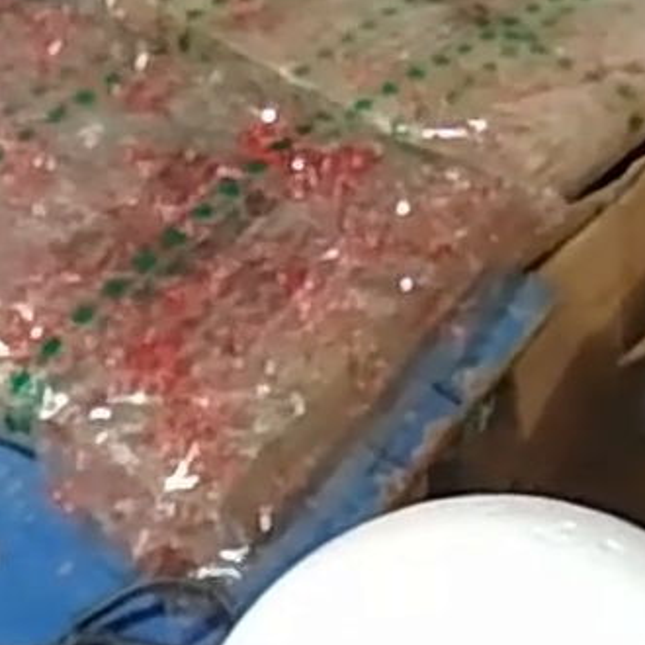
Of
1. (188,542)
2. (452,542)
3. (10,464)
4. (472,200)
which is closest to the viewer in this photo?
(452,542)

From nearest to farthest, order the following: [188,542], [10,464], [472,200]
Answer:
[188,542], [10,464], [472,200]

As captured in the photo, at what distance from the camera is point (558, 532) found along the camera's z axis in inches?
16.20

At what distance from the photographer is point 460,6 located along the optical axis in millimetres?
1307

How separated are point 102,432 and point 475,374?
0.840ft

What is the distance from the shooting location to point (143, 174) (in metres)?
1.040

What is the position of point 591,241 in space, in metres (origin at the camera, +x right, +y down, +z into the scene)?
(0.222, -0.067, 1.200)

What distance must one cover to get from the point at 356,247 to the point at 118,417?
209mm

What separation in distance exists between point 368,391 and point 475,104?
0.372 metres

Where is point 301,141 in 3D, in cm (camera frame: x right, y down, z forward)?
(-1.5, -13.1, 106.0)

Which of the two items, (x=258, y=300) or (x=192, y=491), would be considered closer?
(x=192, y=491)

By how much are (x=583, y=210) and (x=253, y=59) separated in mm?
312

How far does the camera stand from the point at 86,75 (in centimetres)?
114.2

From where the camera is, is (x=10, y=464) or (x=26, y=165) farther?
(x=26, y=165)

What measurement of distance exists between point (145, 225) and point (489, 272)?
236mm

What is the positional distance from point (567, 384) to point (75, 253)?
46.6cm

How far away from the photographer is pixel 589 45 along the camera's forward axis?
1.245m

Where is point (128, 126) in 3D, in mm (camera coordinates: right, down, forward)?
(-143, -146, 1085)

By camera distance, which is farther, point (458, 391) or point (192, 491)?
point (458, 391)

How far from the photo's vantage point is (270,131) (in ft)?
3.521

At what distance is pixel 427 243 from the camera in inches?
38.53

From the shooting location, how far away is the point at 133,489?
33.34 inches

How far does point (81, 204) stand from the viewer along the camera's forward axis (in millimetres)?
1021
